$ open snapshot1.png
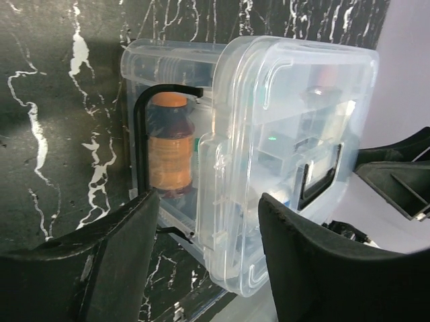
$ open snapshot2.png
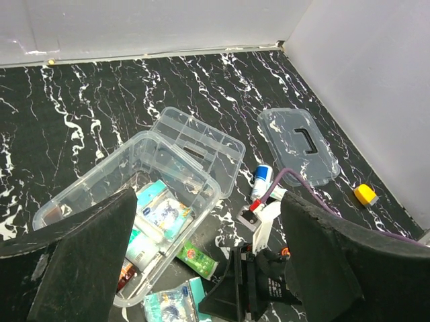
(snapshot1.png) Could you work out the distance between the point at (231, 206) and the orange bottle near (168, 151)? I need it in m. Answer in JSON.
{"estimate_m": 0.089}

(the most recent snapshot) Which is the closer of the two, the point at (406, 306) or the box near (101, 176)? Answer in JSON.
{"estimate": "point at (406, 306)"}

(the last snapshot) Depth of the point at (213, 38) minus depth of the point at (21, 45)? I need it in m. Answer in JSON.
{"estimate_m": 0.235}

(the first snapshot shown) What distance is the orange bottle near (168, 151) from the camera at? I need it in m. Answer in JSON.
{"estimate_m": 0.219}

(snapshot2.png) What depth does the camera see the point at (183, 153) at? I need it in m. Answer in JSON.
{"estimate_m": 0.427}

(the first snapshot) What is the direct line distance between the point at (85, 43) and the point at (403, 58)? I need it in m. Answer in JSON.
{"estimate_m": 0.759}

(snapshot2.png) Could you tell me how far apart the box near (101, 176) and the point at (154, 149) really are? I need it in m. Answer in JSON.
{"estimate_m": 0.097}

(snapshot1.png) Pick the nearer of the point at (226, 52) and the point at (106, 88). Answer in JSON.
{"estimate": "point at (226, 52)"}

